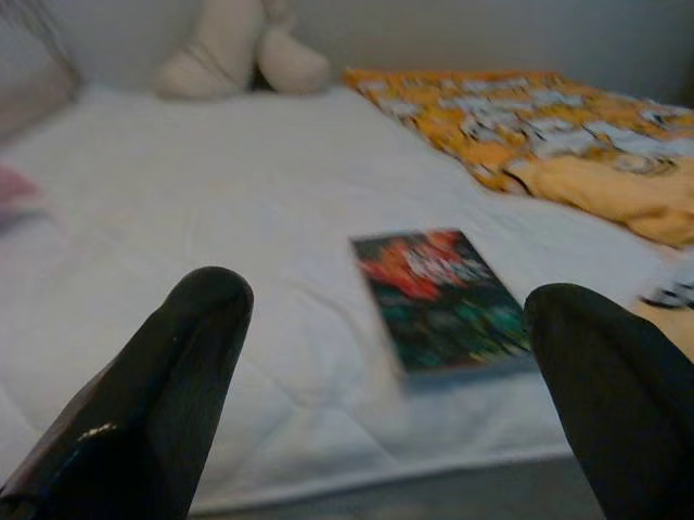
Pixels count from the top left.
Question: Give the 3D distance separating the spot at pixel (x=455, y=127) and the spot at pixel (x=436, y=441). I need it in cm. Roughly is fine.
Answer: approx. 71 centimeters

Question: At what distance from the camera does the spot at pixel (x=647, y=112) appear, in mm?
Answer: approx. 1077 millimeters

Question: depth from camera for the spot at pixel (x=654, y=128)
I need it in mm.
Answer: approx. 952 millimeters

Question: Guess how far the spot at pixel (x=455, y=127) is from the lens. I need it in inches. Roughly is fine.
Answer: approx. 36 inches

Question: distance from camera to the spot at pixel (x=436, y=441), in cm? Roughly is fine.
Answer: approx. 35 centimeters

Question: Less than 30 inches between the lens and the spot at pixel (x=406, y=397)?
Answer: yes

